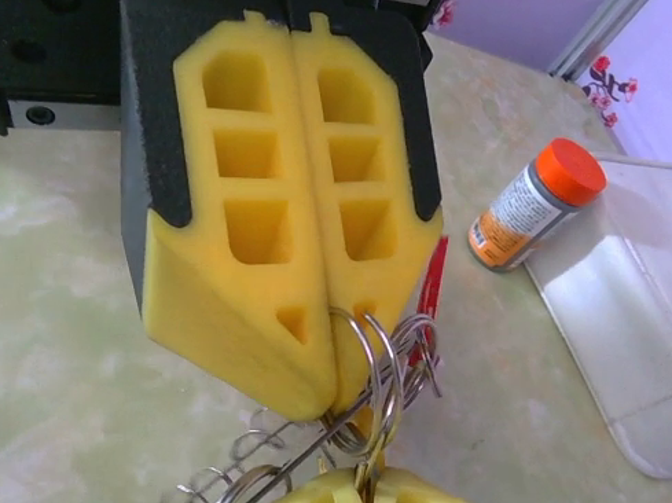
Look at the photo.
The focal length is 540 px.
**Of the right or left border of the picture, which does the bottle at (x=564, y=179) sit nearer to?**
Right.

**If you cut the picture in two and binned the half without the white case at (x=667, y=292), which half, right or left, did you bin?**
Left.

